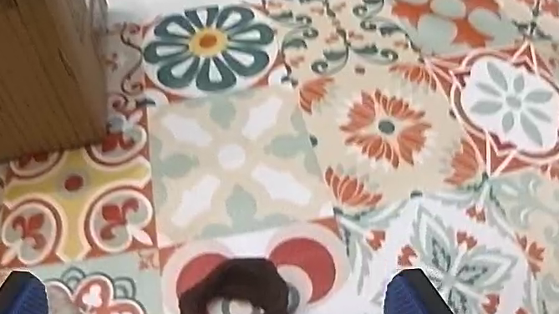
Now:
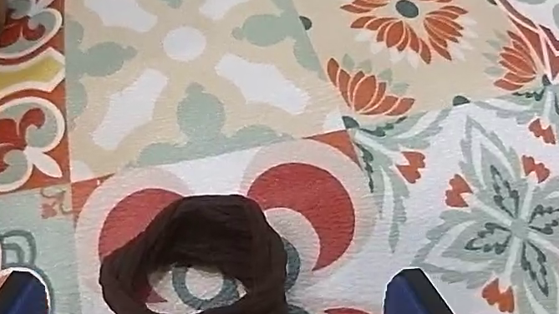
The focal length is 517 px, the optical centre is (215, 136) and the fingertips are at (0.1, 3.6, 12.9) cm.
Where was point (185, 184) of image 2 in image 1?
[231, 250]
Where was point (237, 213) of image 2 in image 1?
[261, 268]
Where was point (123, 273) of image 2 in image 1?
[192, 302]
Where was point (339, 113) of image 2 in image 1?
[331, 204]
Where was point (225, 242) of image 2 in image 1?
[253, 285]
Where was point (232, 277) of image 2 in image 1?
[257, 306]
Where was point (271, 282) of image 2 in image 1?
[280, 309]
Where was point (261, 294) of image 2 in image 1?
out of view
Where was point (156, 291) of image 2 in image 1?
[211, 313]
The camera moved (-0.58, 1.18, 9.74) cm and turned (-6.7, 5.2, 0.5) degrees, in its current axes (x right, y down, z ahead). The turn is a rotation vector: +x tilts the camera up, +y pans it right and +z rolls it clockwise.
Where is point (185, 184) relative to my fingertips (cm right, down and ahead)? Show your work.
Match in image 1: (231, 250)
Lens distortion: small
With the camera's turn undone = (231, 250) rotated by (6.7, -5.2, -0.5) degrees = (185, 188)
Parallax in y = 188 − 184 = 4 px, too small to triangulate
Depth by eye ≈ 15.8 cm
Right of the camera = (x − centre x) × depth / focal length = (185 − 215) × 15.8 / 517 = -0.9 cm
Down from the camera = (y − centre y) × depth / focal length = (184 − 136) × 15.8 / 517 = 1.5 cm
From the fingertips = (right, down, depth) − fingertips = (-0.9, 1.5, 15.8) − (0.1, 3.6, 12.9) = (-1.0, -2.1, 2.9) cm
Between the fingers? no
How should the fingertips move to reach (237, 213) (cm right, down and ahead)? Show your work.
Match in image 1: (261, 268)
Lens distortion: small
With the camera's turn undone = (261, 268) rotated by (6.7, -5.2, -0.5) degrees = (214, 205)
Parallax in x = 214 − 237 = -23 px
Pixels from centre = 214 − 215 = -1 px
Depth = (focal length × move right − pixels from centre × move ahead) / parallax = (517 × (-0.58) − (-1) × 9.74) / (-23) = (-299.86 − (-9.74)) / (-23) = -290.12 / (-23) = 12.6 cm
Right of the camera = (x − centre x) × depth / focal length = (237 − 215) × 12.6 / 517 = 0.5 cm
Down from the camera = (y − centre y) × depth / focal length = (213 − 136) × 12.6 / 517 = 1.9 cm
From the fingertips = (right, down, depth) − fingertips = (0.5, 1.9, 12.6) − (0.1, 3.6, 12.9) = (0.4, -1.7, -0.3) cm
Between the fingers? maybe
